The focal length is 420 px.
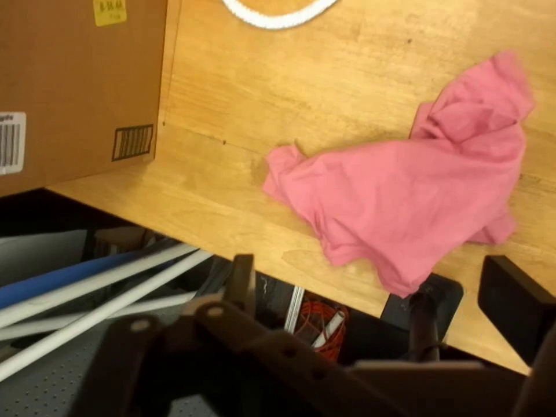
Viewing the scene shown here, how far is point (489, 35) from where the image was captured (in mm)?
421

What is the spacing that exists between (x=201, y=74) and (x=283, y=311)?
1.146m

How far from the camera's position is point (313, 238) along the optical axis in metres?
0.531

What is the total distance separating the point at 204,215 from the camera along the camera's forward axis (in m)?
0.569

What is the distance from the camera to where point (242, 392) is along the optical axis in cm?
9.7

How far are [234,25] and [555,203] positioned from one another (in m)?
0.404

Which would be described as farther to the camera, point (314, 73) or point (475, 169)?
point (314, 73)

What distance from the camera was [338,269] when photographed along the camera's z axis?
532 millimetres

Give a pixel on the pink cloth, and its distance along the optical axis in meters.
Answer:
[402,197], 0.434 meters

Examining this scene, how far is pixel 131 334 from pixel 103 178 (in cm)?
54.2

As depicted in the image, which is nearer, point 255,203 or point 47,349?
point 255,203

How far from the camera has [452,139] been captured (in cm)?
43.3

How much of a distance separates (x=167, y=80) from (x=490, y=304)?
1.581 feet

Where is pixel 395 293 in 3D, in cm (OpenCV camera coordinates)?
(13.2, 9.5, 47.2)

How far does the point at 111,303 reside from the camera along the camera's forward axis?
41.69 inches

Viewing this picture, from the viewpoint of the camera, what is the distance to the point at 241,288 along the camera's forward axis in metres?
0.130

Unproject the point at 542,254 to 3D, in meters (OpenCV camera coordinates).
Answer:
(0.289, 0.050, 0.456)

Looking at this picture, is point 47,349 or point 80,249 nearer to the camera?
point 47,349
